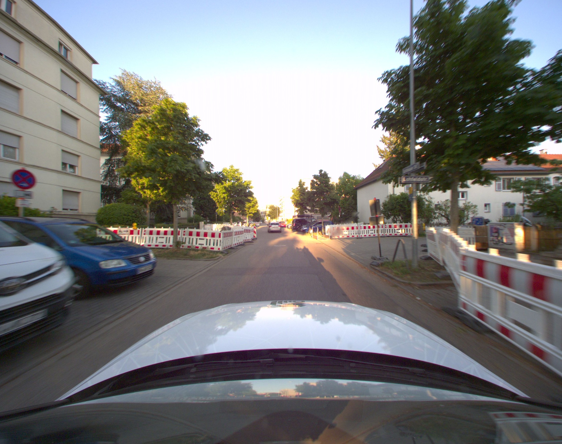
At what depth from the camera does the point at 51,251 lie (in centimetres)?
302

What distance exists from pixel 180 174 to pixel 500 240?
44.9 feet

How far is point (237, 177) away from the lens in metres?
21.9

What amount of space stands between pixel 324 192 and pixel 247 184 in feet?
28.2

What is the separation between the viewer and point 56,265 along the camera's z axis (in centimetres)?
281

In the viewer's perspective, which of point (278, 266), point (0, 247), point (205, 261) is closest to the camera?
point (0, 247)

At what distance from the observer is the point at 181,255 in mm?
9107

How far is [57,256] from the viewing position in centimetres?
294

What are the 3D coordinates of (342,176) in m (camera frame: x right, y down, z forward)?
(8.89, -6.79, 32.49)

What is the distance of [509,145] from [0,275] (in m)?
10.3

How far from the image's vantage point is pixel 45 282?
2.61 meters

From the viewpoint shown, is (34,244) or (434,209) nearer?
(34,244)

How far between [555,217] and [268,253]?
85.8ft

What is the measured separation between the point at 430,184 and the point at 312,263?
4607 mm

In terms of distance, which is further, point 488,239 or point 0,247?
point 488,239

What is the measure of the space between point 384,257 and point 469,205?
15468 mm

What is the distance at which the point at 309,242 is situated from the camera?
15.8m

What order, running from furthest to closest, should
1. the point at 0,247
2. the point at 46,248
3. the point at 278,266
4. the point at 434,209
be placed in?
the point at 434,209, the point at 278,266, the point at 46,248, the point at 0,247

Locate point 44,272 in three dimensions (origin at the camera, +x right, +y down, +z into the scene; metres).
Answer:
(-3.05, 0.64, 2.67)

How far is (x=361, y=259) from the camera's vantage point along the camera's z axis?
27.5ft

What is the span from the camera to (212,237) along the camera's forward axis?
34.4 ft

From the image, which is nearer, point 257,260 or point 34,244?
point 34,244

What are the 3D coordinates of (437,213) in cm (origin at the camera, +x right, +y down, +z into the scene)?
(1329, -65, 1833)
